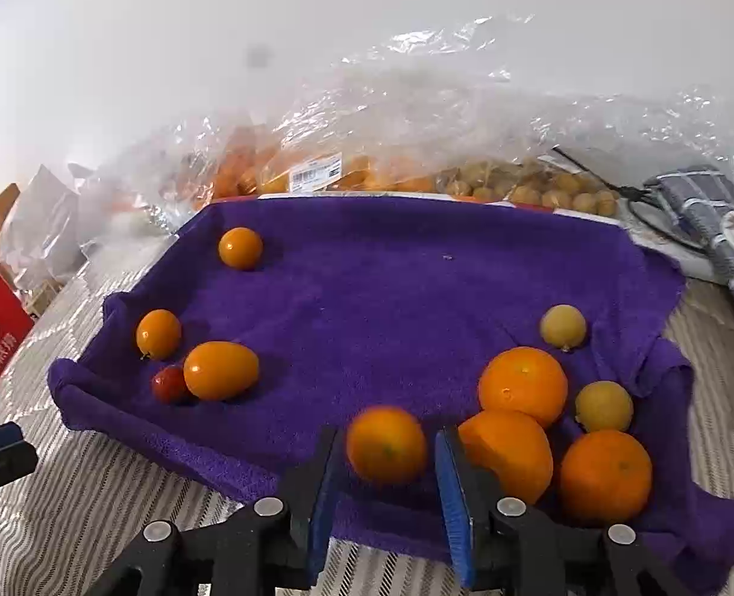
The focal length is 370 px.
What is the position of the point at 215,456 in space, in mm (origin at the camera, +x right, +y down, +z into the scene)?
(-61, 61, 129)

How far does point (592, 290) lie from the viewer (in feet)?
0.67

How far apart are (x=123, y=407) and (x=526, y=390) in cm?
22.3

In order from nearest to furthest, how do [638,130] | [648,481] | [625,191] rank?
[648,481] < [638,130] < [625,191]

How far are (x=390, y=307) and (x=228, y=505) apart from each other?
14.3cm

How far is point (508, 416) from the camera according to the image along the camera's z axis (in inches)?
4.81

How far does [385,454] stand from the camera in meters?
0.11

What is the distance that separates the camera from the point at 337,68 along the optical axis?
332 millimetres

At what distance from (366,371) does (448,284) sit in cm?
7.9

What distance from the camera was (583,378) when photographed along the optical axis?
16.4 cm

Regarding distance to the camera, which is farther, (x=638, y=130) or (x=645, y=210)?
(x=645, y=210)

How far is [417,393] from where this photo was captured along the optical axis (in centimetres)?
17.6

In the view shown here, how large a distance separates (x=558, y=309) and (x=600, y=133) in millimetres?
160

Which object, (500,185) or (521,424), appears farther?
(500,185)

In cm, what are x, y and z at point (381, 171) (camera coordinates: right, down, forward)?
(1.2, -11.0, 31.0)

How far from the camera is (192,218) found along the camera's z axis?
30.4cm

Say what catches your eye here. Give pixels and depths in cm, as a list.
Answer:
- blurred orange (387,445): 11.0 cm
- purple towel (382,294): 23.2 cm
- cherry tomato (170,384): 18.3 cm

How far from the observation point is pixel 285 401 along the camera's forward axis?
0.602ft
